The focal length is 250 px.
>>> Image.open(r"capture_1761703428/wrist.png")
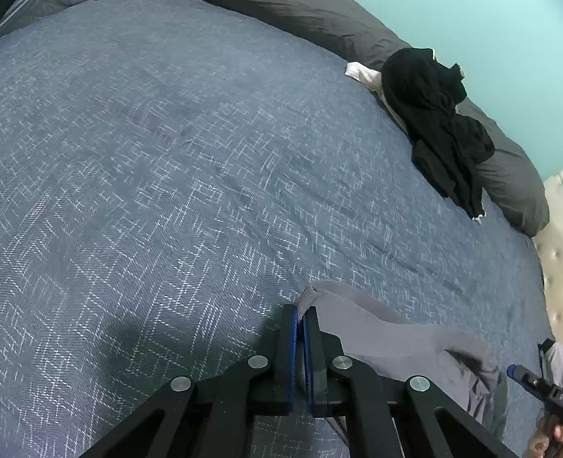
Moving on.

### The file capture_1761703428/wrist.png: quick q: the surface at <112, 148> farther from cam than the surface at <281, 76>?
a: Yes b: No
b

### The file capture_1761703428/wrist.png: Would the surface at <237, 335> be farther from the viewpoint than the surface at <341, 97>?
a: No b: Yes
a

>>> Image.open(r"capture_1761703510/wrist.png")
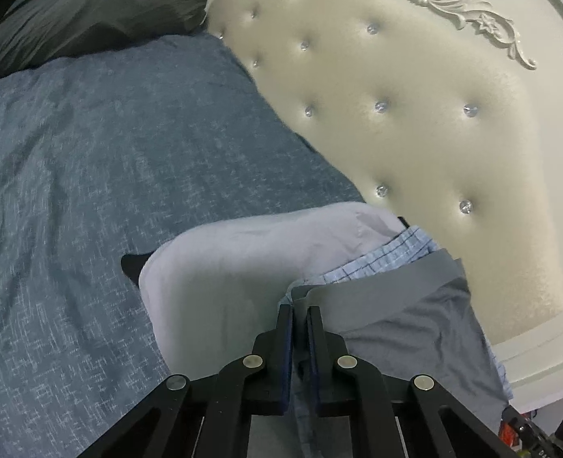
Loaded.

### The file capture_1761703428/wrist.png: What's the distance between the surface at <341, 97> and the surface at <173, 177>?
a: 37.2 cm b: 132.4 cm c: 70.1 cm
a

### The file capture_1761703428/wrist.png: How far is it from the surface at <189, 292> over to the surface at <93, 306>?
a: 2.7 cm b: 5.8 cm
b

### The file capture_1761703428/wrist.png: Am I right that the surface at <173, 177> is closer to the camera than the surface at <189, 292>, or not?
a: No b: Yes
a

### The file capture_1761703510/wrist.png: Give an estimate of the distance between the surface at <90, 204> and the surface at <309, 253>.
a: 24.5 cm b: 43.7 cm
a

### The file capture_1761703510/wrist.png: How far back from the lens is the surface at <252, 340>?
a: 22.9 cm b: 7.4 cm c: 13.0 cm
c

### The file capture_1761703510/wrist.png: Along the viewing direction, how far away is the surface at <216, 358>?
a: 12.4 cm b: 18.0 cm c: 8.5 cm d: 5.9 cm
a

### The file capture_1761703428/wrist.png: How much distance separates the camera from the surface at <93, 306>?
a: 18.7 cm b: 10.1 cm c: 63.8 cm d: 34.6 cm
b

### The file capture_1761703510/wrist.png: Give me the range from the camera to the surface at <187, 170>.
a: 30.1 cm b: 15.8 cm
a

